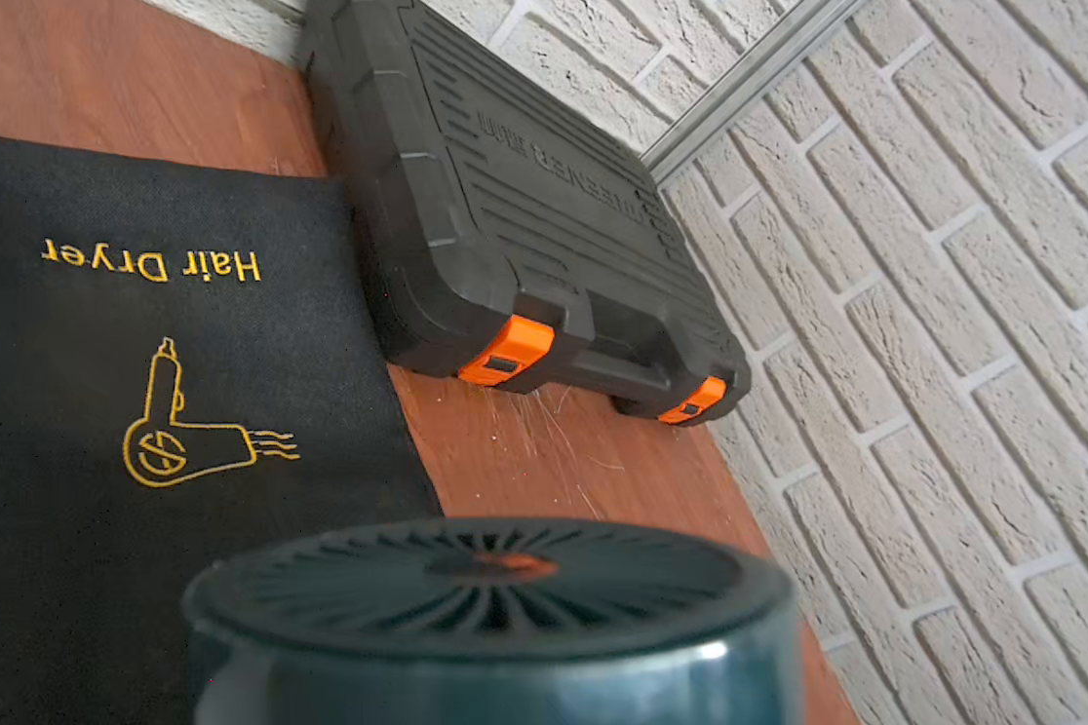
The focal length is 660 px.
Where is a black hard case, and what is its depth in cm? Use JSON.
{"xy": [512, 213], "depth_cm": 39.1}
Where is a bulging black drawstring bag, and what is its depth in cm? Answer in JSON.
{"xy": [136, 400], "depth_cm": 25.6}
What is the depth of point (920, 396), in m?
0.60
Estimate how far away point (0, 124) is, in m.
0.28
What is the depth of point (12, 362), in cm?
23.1
